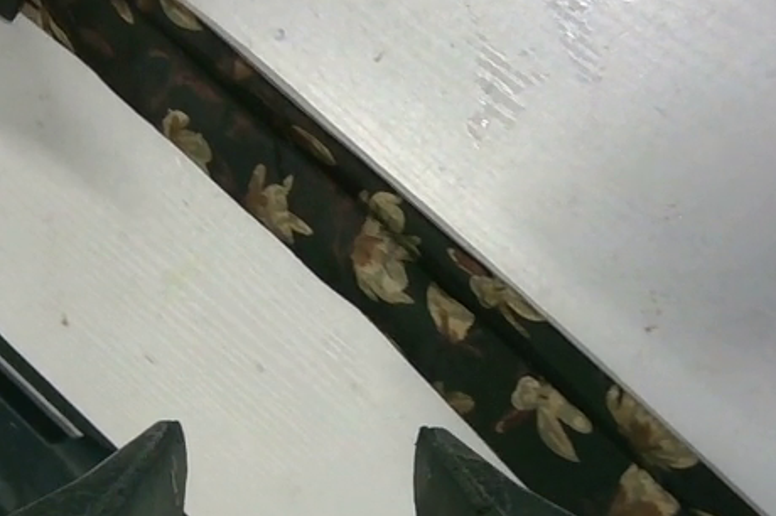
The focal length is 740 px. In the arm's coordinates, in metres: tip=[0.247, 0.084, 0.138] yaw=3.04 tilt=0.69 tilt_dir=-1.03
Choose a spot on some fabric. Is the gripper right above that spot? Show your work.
Fabric: pixel (587, 447)
Spot straight below the gripper: (458, 299)
Offset right in the picture ≈ 0.048 m
Offset up in the picture ≈ -0.047 m
Picture right, in the arm's axes = (cos(yaw), sin(yaw)) = (cos(3.04), sin(3.04)) = (-0.995, 0.101)
Picture up, in the arm's axes = (-sin(yaw), cos(yaw)) = (-0.101, -0.995)
Move = offset right × picture right + offset up × picture up = 0.048 × (-0.995, 0.101) + (-0.047) × (-0.101, -0.995) = (-0.043, 0.052) m
Goal = tip + move = (0.247, 0.084) + (-0.043, 0.052) = (0.204, 0.136) m
Distance to move = √((-0.043)² + 0.052²) = 0.067 m
Lined up (within 0.02 m)? 0.067 ≥ 0.02, so no
